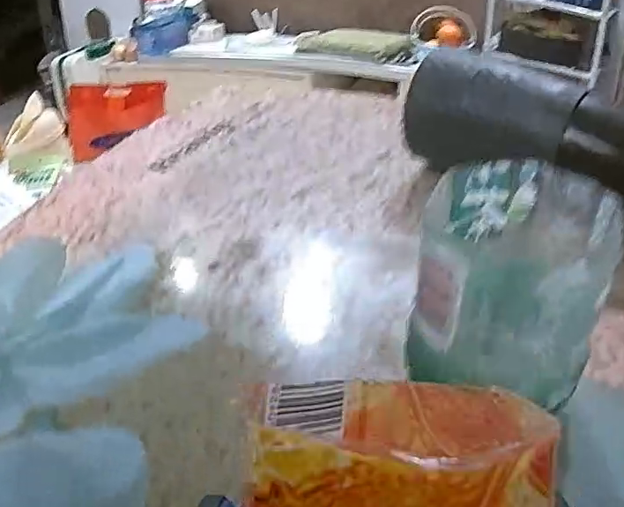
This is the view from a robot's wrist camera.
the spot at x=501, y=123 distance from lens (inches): 10.6
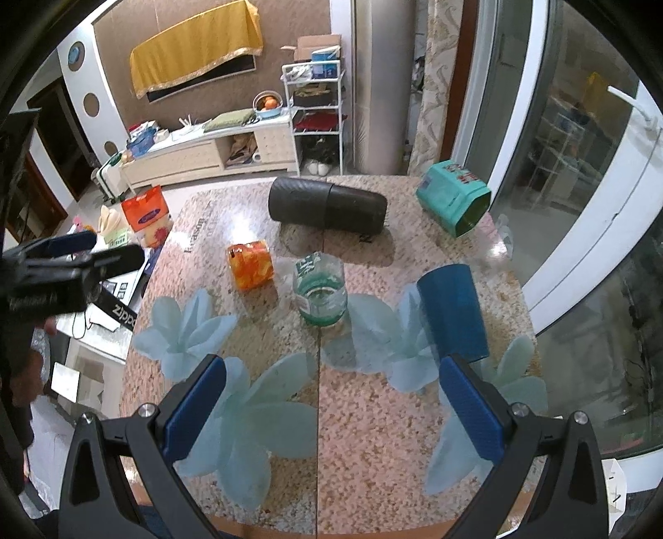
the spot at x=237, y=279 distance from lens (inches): 12.6
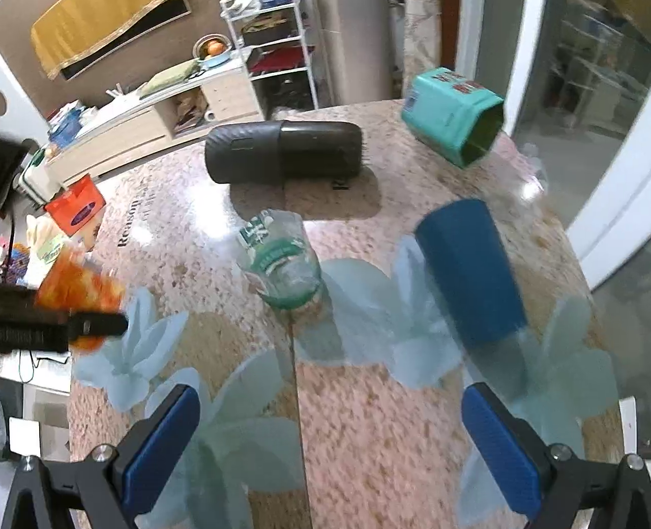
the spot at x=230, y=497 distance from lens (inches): 8.5
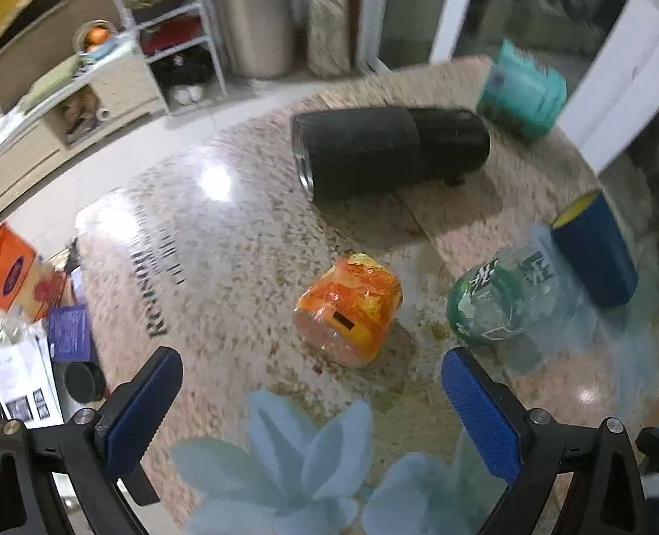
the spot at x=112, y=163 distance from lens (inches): 46.6
